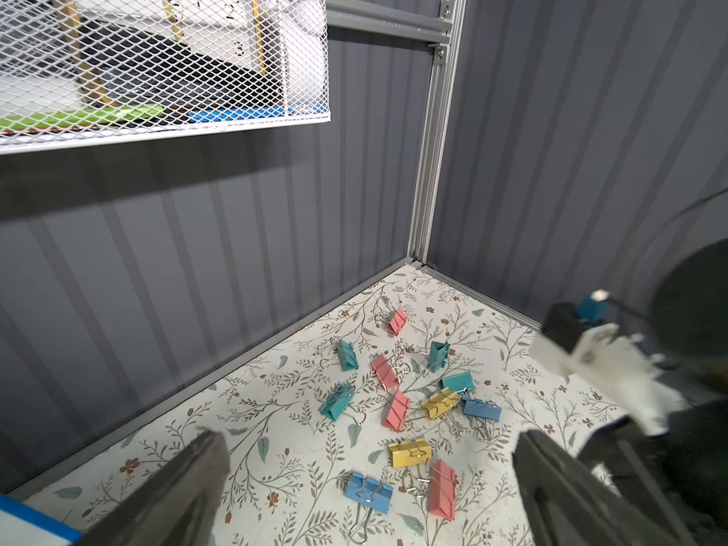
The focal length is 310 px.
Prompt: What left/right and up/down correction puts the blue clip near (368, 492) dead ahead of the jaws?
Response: right: 0.2 centimeters / down: 27.6 centimeters

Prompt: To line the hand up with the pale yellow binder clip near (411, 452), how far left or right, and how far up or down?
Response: right: 5.5 centimeters / down: 26.8 centimeters

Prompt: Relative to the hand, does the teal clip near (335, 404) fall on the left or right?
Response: left

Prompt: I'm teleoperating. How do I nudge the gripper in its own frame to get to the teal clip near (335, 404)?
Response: left: 4.3 centimeters / down: 25.6 centimeters / forward: 23.8 centimeters

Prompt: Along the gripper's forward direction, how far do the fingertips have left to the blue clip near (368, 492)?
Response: approx. 14.2 centimeters

